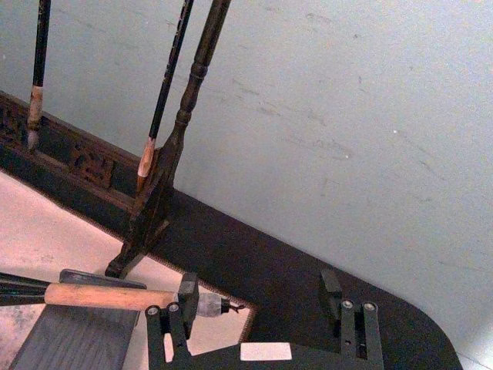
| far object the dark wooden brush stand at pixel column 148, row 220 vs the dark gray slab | the dark wooden brush stand |
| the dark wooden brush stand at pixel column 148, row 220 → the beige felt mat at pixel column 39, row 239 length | 11.1 cm |
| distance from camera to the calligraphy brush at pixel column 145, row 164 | 26.9 cm |
